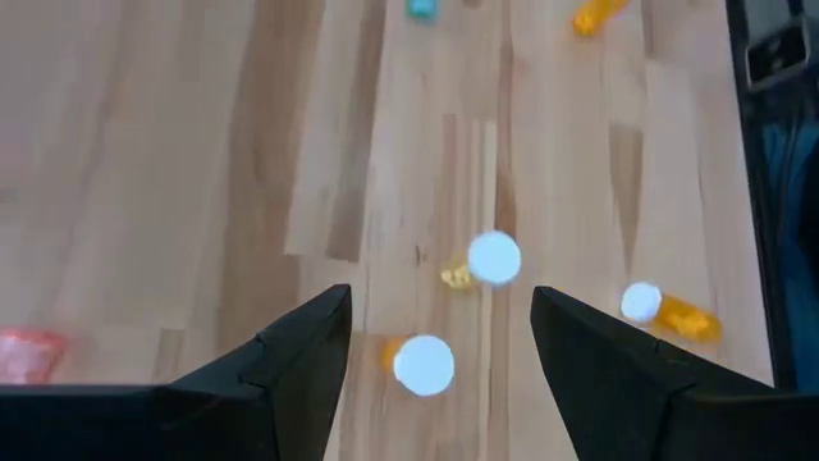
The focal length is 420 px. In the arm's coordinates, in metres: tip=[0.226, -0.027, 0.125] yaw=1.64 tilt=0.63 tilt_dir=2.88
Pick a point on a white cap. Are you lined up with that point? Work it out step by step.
White cap: at (425, 359)
Where the gripper would land if lowered straight down: (375, 322)
Error right in the image ≈ 0.015 m
Error up in the image ≈ -0.018 m
Image right, in the arm's axes = (cos(yaw), sin(yaw)) = (cos(1.64), sin(1.64)) = (-0.069, 0.998)
Image up, in the arm's axes = (-sin(yaw), cos(yaw)) = (-0.998, -0.069)
Move = error right × image right + error up × image up = 0.015 × (-0.069, 0.998) + (-0.018) × (-0.998, -0.069) = (0.017, 0.016) m
Goal = tip + move = (0.226, -0.027) + (0.017, 0.016) = (0.243, -0.011) m
Length of the move = √(0.017² + 0.016²) = 0.023 m
Lined up (within 0.02 m)? 0.023 ≥ 0.02, so no
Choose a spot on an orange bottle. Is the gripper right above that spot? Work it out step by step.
Orange bottle: at (584, 21)
Where the gripper would land if lowered straight down: (375, 322)
Error right in the image ≈ 0.158 m
Error up in the image ≈ 0.232 m
Image right, in the arm's axes = (cos(yaw), sin(yaw)) = (cos(1.64), sin(1.64)) = (-0.069, 0.998)
Image up, in the arm's axes = (-sin(yaw), cos(yaw)) = (-0.998, -0.069)
Move = error right × image right + error up × image up = 0.158 × (-0.069, 0.998) + 0.232 × (-0.998, -0.069) = (-0.242, 0.142) m
Goal = tip + move = (0.226, -0.027) + (-0.242, 0.142) = (-0.016, 0.115) m
Length of the move = √((-0.242)² + 0.142²) = 0.281 m
Lined up (within 0.02 m)? 0.281 ≥ 0.02, so no
